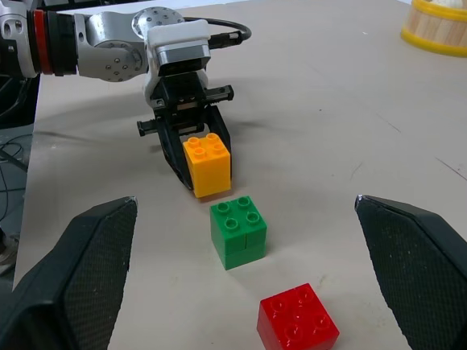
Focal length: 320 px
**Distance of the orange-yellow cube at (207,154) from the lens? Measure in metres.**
Maybe 0.254 metres.

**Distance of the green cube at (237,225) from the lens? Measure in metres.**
Maybe 0.207 metres.

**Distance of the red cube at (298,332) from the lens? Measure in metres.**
Maybe 0.161 metres.

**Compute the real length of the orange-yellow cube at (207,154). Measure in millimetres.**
Approximately 47 millimetres.

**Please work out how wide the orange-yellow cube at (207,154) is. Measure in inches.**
About 1.3 inches, judging by the image.

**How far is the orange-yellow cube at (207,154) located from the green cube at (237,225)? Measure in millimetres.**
Around 72 millimetres, point to point.

